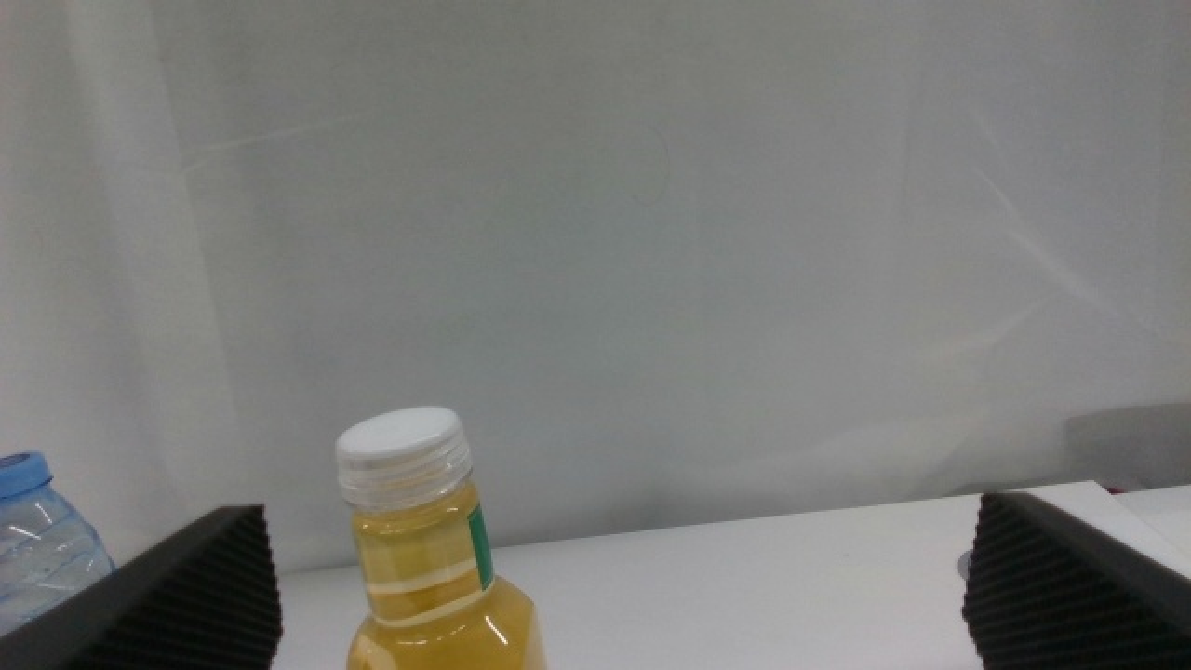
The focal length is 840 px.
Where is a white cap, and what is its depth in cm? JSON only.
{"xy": [402, 455], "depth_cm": 23.9}
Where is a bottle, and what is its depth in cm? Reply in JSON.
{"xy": [453, 620], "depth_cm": 24.8}
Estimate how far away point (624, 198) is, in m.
0.541
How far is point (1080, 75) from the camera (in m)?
0.531
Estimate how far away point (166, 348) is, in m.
0.566
